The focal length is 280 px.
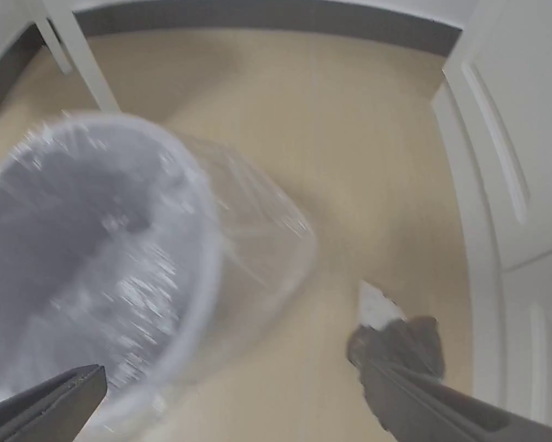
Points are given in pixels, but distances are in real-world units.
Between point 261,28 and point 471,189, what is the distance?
59.1cm

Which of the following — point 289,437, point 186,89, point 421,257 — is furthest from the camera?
point 186,89

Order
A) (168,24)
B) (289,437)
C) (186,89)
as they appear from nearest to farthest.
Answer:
(289,437)
(186,89)
(168,24)

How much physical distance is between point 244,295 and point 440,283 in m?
0.30

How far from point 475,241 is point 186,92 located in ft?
1.95

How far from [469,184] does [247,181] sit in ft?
1.23

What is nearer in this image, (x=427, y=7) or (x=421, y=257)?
(x=421, y=257)

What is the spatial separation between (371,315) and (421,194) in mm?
251

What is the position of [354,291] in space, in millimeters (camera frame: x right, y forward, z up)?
(114, 401, -100)

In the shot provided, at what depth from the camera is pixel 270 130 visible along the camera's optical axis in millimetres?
504

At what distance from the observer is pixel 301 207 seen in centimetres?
44.6

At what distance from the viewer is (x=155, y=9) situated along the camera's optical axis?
1.868 ft

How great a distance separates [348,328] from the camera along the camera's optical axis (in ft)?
1.24

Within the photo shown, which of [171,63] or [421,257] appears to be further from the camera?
[171,63]

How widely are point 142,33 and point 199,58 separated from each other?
0.23 metres

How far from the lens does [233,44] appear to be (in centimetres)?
60.9

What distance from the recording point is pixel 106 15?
22.05 inches

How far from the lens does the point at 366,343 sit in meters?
0.29

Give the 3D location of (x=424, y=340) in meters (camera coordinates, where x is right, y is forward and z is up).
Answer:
(0.133, 0.227, -0.103)

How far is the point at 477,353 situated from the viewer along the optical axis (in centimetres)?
36.2

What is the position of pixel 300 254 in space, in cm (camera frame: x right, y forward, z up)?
(3.6, 41.6, -4.8)

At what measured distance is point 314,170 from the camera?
476 millimetres

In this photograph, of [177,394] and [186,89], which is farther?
[186,89]
